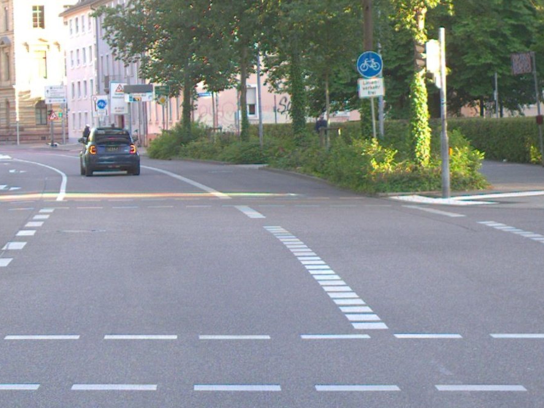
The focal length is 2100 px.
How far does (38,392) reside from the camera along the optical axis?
474 inches

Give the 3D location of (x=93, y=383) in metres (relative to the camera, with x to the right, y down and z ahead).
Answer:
(-1.05, 1.05, 12.35)

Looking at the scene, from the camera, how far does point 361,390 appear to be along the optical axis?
12.2m

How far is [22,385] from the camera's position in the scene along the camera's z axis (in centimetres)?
1237

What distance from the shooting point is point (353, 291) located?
760 inches

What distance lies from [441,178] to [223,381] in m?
31.3

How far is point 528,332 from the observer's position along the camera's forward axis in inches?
617

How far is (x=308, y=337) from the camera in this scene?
15364 millimetres

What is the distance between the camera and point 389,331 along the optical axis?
15.8 metres

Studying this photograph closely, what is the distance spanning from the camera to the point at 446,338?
49.9ft

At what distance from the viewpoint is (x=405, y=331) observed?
1582 cm

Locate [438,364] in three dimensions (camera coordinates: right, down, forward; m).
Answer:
(1.07, 1.02, 13.53)

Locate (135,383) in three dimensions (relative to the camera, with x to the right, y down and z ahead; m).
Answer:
(-0.81, 1.06, 12.43)
